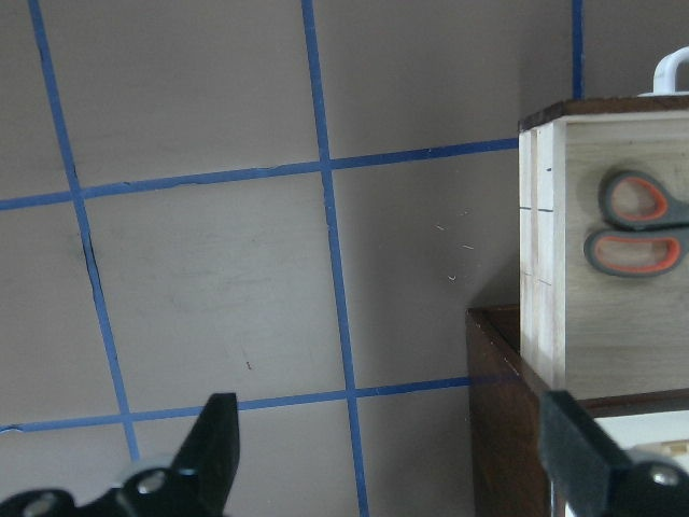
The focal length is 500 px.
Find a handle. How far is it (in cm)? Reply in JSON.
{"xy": [620, 253], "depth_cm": 36.7}
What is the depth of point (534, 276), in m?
0.379
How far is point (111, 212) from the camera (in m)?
0.480
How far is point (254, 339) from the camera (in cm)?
50.2
